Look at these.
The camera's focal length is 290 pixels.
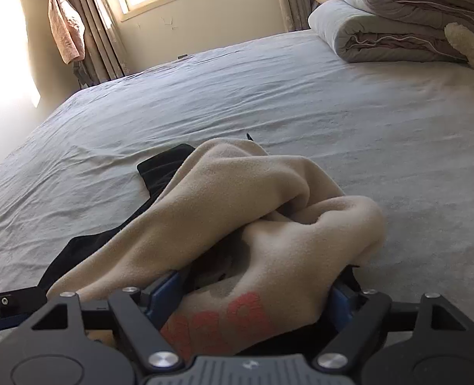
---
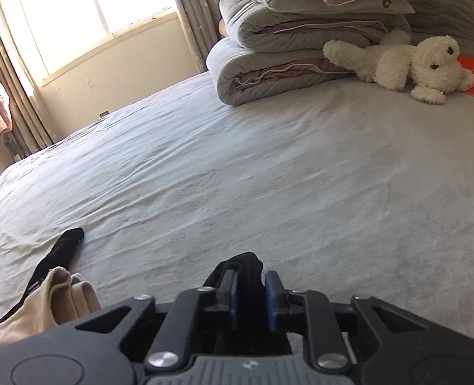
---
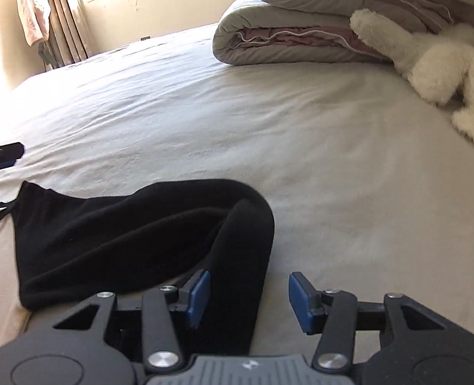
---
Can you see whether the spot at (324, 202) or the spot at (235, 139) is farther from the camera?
The spot at (235, 139).
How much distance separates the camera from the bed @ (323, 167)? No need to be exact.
27 centimetres.
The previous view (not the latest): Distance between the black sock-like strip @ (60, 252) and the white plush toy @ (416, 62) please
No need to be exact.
74 centimetres.
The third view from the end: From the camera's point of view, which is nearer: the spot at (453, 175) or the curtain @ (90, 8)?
The spot at (453, 175).
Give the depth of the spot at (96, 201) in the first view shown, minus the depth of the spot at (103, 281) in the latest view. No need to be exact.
21 centimetres.
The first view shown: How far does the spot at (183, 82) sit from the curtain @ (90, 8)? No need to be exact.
196 centimetres.
